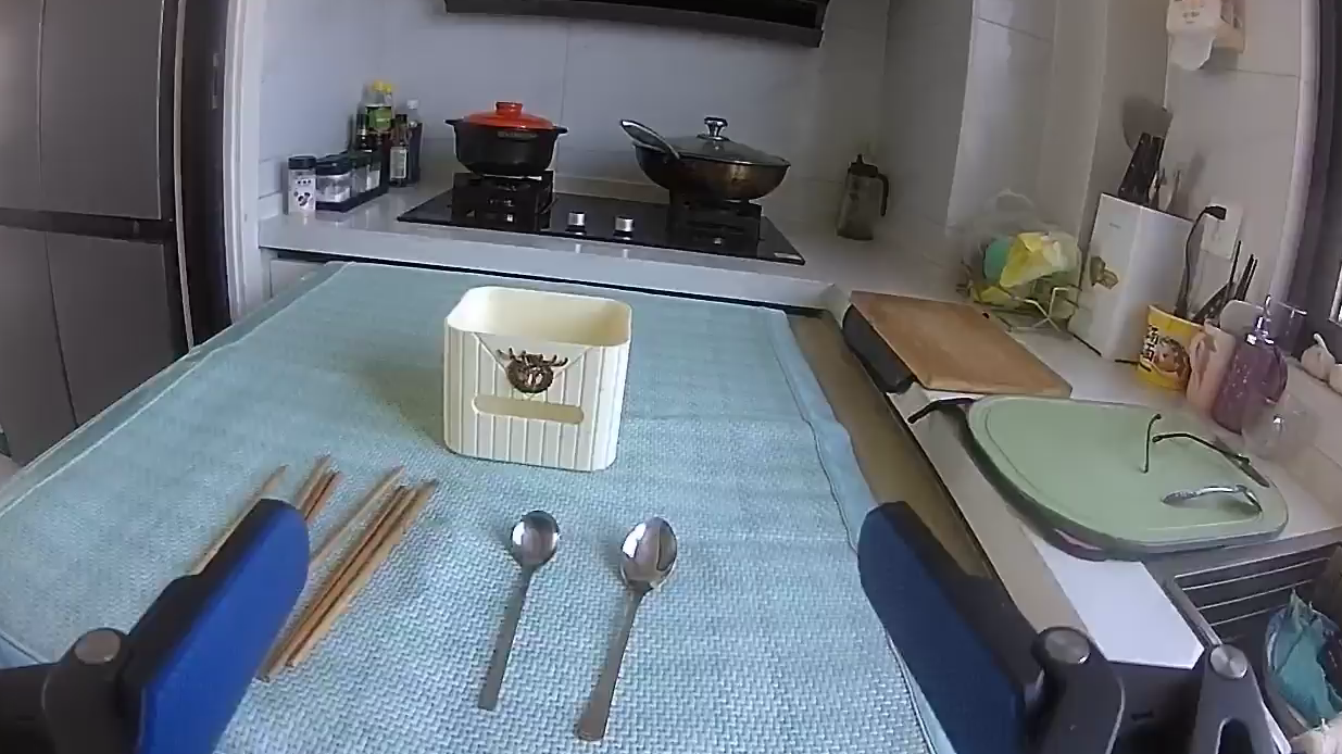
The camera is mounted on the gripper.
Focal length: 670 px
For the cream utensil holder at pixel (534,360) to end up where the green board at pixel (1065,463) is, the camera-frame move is 486 mm to the right, 100 mm down and 74 mm back.
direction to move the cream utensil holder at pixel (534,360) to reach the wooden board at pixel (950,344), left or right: right
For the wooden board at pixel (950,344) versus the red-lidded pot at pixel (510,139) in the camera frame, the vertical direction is down.
